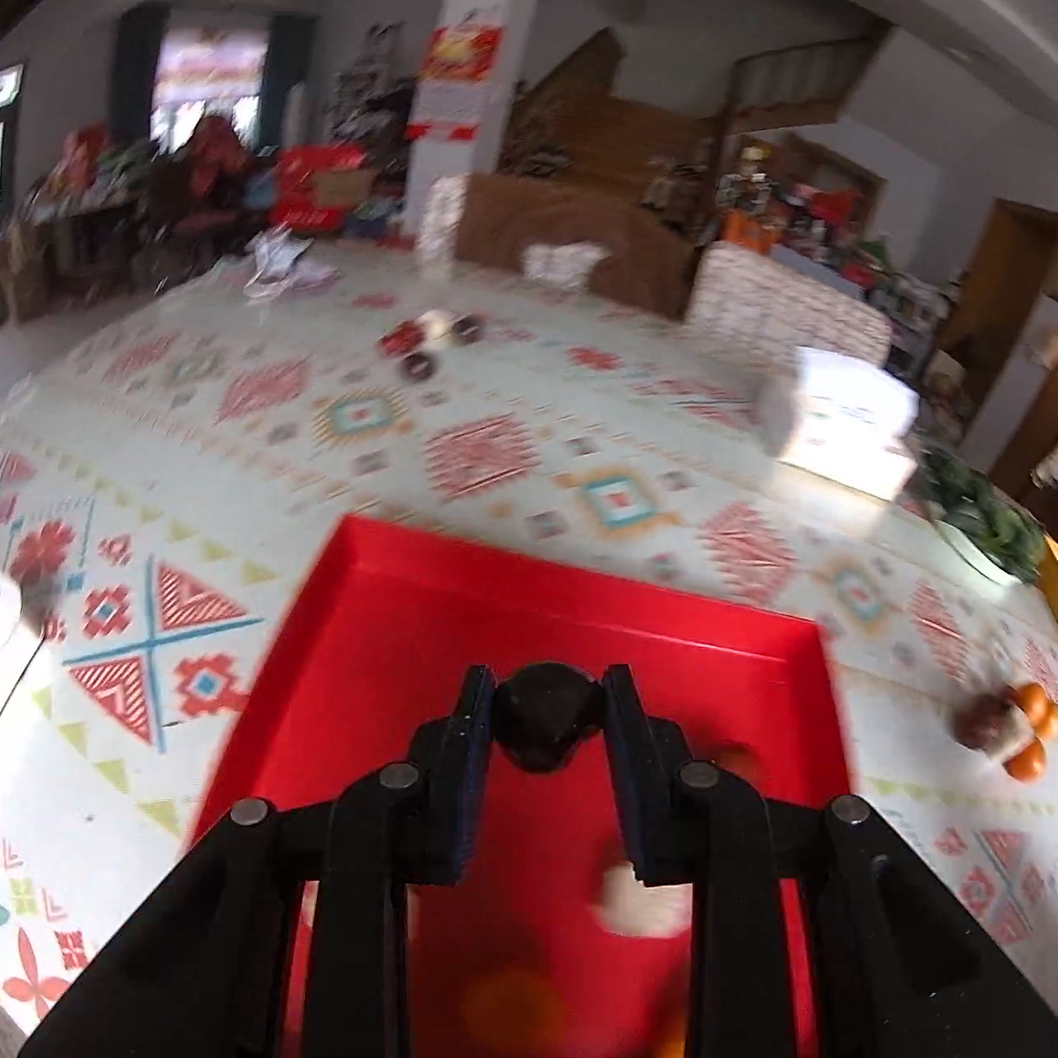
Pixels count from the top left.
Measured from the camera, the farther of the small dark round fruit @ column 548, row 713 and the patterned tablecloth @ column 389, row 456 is the patterned tablecloth.
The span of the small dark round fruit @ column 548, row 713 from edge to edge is 28 millimeters.
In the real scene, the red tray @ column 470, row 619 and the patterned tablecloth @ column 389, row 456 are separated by 133 millimeters, point to point.
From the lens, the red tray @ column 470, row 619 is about 225 millimeters away.
